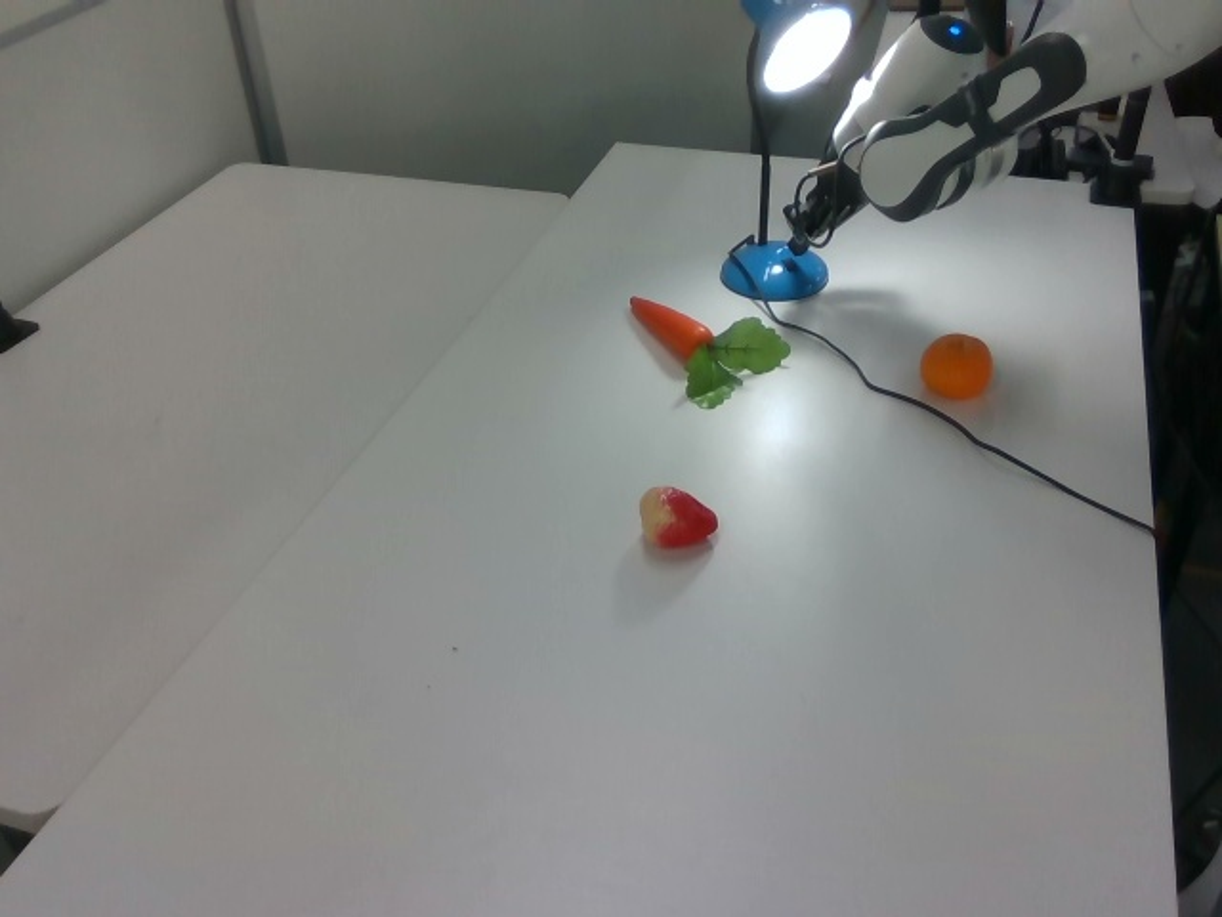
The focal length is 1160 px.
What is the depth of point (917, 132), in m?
1.106
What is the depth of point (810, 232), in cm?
141.0
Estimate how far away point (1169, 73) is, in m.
0.992
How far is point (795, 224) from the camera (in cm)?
136.2
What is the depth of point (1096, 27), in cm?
98.0
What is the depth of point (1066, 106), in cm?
101.9
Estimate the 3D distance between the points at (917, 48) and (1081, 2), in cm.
19.3
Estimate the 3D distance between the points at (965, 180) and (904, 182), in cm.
7.1
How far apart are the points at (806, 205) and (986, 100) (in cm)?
33.3
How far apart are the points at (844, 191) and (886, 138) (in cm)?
18.9
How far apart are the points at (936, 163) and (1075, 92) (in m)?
0.140
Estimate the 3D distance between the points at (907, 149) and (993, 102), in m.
0.097
